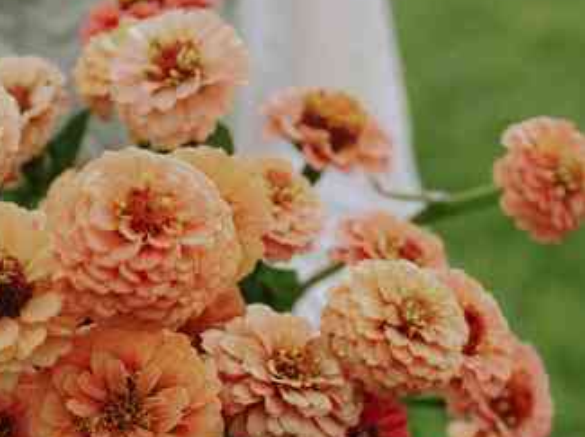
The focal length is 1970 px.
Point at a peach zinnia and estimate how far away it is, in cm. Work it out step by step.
Pixel: (141, 240)
Opposite edges: (47, 202), (234, 276)
Size in the image = sqrt((234 - 47)**2 + (276 - 202)**2) = 201 px
Real size ~ 7.0 cm
Depth = focal length * real size / size in the image = 1970 * 7.0 / 201 = 68.6 cm
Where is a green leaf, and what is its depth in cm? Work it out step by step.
Pixel: (270, 288)
Opposite edges: (240, 283), (299, 292)
Size in the image = sqrt((299 - 240)**2 + (292 - 283)**2) = 60 px
Real size ~ 2.5 cm
Depth = focal length * real size / size in the image = 1970 * 2.5 / 60 = 82.1 cm
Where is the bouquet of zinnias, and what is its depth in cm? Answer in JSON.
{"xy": [123, 342], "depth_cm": 70.7}
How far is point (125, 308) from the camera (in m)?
0.688
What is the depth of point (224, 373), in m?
0.717
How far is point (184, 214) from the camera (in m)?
0.690
